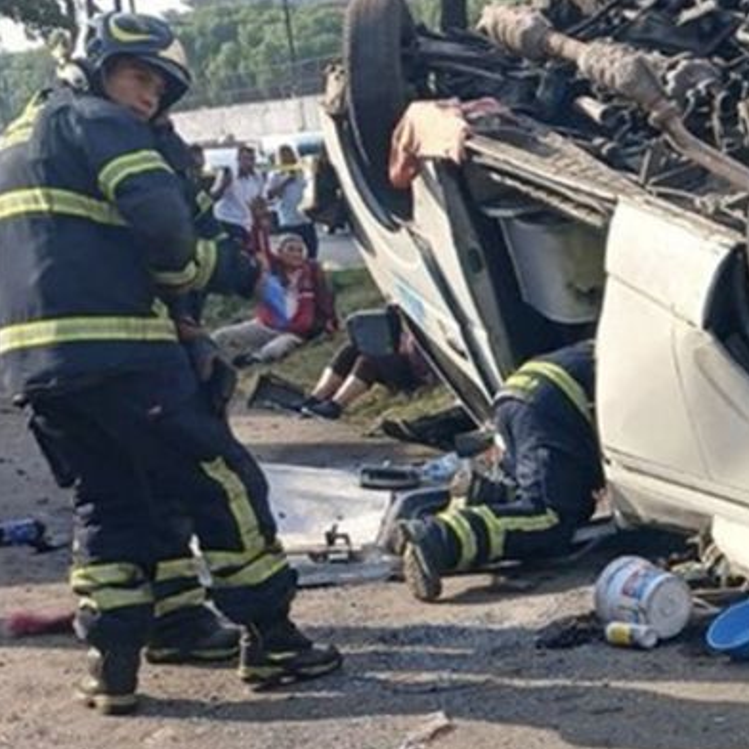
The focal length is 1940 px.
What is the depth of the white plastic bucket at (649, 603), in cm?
499.2
